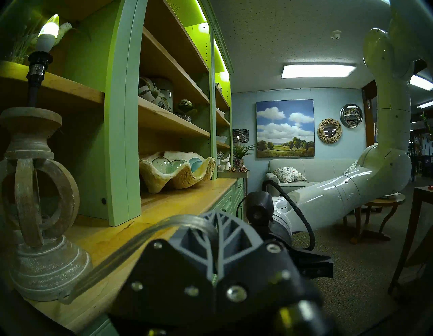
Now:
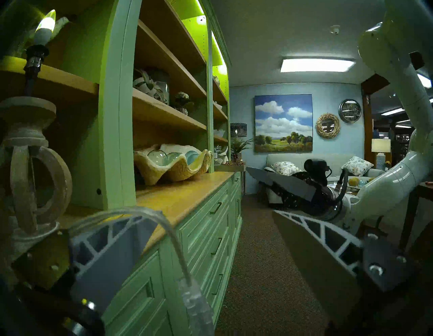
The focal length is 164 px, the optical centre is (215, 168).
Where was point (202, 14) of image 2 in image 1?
[204, 22]
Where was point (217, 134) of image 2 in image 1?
[220, 140]
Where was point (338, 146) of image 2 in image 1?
[340, 151]
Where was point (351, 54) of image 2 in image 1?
[352, 60]
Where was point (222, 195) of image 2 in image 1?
[226, 202]
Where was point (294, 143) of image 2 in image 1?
[296, 149]
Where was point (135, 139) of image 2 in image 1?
[140, 147]
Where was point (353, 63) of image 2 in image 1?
[354, 68]
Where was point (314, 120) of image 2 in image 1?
[316, 125]
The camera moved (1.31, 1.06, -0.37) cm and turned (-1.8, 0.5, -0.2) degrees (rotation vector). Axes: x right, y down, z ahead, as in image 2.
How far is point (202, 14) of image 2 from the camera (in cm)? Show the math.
Same point in image 1: (204, 22)
Lens distortion: too large to triangulate
Depth by eye ≈ 118.0 cm
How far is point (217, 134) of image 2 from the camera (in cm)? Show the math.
Same point in image 1: (220, 140)
Lens distortion: small
Without the rotation = (220, 140) rotated by (1.8, -0.5, 0.2) degrees = (219, 135)
Disparity in x = 219 - 217 = 2 px, too small to triangulate
Depth by eye ≈ 182.3 cm
